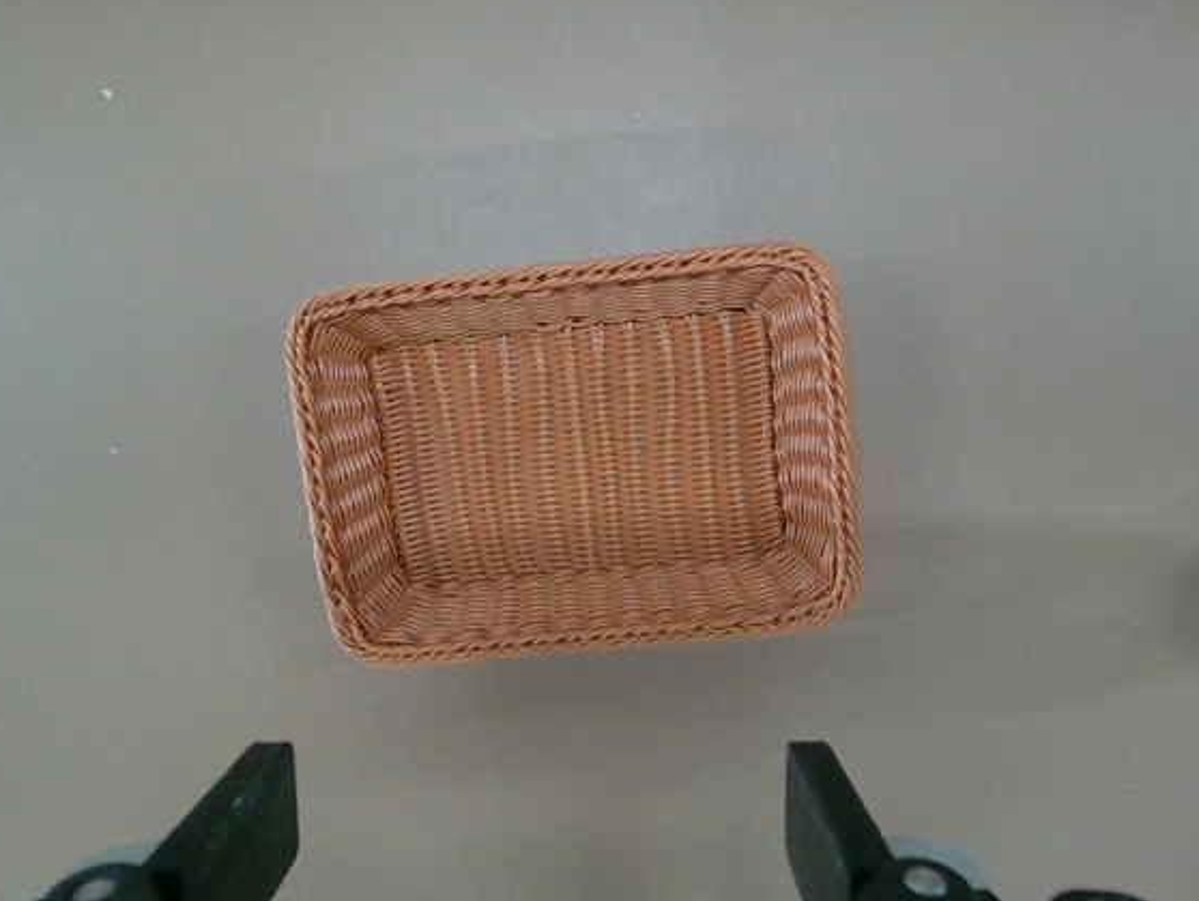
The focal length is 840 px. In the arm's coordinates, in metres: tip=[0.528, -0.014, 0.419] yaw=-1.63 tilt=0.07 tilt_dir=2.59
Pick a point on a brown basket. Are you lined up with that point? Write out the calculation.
Brown basket: pixel (585, 452)
Where the gripper would land: (601, 444)
Gap right in the picture ~ -0.011 m
Gap up in the picture ~ -0.006 m
Picture right, in the arm's axes = (cos(yaw), sin(yaw)) = (cos(-1.63), sin(-1.63)) = (-0.059, -0.998)
Picture up, in the arm's axes = (-sin(yaw), cos(yaw)) = (0.998, -0.059)
Move = gap right * picture right + gap up * picture up = -0.011 * (-0.059, -0.998) + (-0.006) * (0.998, -0.059) = (-0.005, 0.011) m
Goal = tip + move = (0.528, -0.014) + (-0.005, 0.011) = (0.523, -0.003) m
Distance to move = sqrt((-0.005)**2 + 0.011**2) = 0.012 m
Lined up (within 0.02 m)? 0.012 < 0.02, so yes
